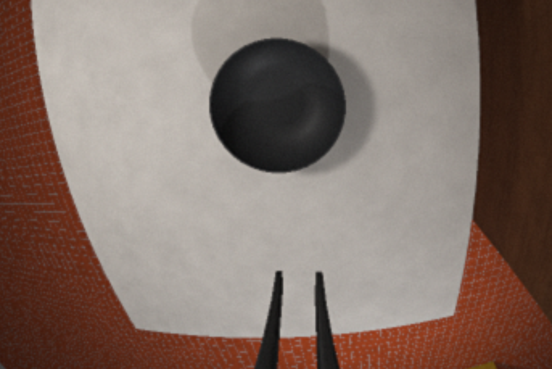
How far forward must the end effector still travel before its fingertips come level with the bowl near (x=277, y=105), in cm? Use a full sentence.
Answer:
The forward distance from the fingertips along the gripper's pointing direction to the bowl near (x=277, y=105) is 33.5 cm.
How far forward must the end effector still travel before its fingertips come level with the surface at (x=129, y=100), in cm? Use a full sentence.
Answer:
The forward distance from the fingertips along the gripper's pointing direction to the surface at (x=129, y=100) is 34.5 cm.
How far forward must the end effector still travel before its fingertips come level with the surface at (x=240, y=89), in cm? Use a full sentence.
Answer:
The forward distance from the fingertips along the gripper's pointing direction to the surface at (x=240, y=89) is 33.1 cm.
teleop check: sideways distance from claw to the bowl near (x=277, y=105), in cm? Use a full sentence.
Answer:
The lateral move that lines the hand up with the bowl near (x=277, y=105) is 3.5 cm to the left.
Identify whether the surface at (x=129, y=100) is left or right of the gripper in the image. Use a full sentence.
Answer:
Compared with the jaws, the surface at (x=129, y=100) is off to the left.
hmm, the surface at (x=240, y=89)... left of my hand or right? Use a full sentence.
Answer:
The surface at (x=240, y=89) is positioned to the gripper's left.
